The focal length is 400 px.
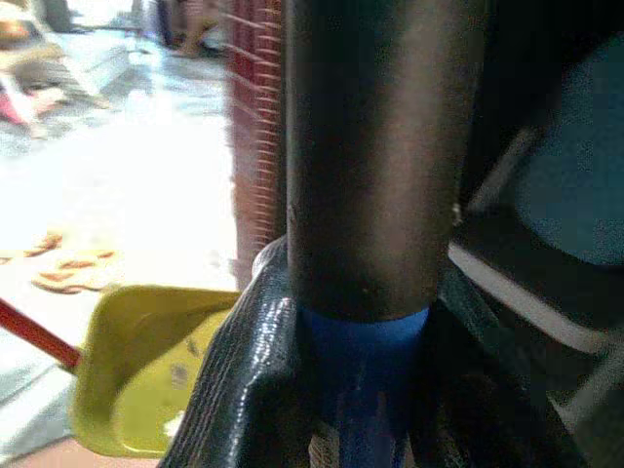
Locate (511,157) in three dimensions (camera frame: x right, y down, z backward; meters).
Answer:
(0.476, -0.170, -0.935)

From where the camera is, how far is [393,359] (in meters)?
0.061

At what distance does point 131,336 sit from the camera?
2.039 ft

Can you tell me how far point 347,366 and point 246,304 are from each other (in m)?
0.019

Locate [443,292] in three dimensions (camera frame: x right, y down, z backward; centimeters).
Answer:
(2.1, 1.0, -6.3)

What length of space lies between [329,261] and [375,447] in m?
0.038

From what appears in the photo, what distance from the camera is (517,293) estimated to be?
2.308 feet

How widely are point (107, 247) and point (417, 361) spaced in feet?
4.491

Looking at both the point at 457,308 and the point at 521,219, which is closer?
the point at 457,308

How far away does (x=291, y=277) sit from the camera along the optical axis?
0.214 ft

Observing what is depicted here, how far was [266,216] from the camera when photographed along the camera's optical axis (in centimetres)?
80.8

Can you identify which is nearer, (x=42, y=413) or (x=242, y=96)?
(x=242, y=96)

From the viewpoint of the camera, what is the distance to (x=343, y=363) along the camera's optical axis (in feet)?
0.198

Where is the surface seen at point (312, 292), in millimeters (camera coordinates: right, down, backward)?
(0, 10, -60)

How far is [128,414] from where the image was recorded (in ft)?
1.872

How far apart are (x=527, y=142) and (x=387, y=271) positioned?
3.280 ft

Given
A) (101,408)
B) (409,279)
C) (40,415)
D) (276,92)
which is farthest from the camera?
(40,415)

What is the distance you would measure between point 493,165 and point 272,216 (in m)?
0.569

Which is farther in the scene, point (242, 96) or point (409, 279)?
point (242, 96)

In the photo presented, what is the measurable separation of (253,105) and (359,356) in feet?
2.197

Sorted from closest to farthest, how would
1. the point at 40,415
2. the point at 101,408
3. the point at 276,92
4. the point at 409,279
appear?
the point at 409,279 < the point at 101,408 < the point at 276,92 < the point at 40,415

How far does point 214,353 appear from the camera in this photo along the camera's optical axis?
6.0 centimetres

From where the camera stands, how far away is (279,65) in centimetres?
64.5
